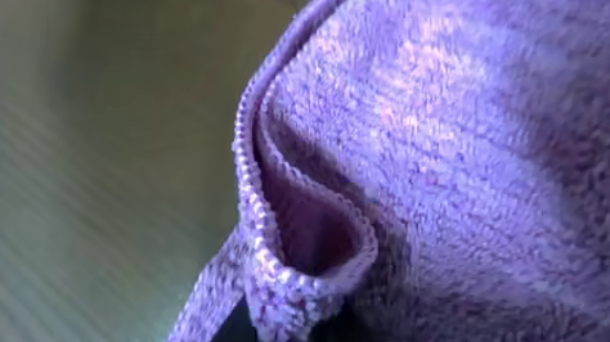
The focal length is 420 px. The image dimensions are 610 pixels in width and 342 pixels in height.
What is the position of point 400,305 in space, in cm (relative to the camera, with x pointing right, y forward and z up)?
(2.7, 11.8, -3.7)

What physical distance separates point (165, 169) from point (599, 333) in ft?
0.44

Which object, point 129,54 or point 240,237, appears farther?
point 129,54

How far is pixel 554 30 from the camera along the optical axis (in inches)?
5.08

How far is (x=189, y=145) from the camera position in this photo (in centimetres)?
14.5

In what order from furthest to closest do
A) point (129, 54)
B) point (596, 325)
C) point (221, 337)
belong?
point (129, 54) > point (596, 325) > point (221, 337)

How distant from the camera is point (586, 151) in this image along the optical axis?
119 mm

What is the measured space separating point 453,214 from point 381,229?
0.02 m

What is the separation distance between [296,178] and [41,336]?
0.10 metres

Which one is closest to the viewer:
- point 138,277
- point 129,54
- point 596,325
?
point 596,325

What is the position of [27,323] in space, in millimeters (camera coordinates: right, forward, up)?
(-96, 141, -53)

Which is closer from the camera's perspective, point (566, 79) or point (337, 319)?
point (337, 319)

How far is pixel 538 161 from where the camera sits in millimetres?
121

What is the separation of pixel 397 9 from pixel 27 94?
0.479ft

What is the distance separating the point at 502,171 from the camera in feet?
0.40

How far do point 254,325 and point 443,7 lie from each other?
117 mm

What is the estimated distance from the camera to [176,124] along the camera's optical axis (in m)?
0.15

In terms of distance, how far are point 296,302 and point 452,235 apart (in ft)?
0.21

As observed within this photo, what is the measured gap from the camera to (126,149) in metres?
0.15

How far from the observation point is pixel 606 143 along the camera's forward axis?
11.8cm

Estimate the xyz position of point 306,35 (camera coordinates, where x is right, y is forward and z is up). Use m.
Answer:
(0.001, 0.145, 0.047)

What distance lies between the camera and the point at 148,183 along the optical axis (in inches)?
5.69
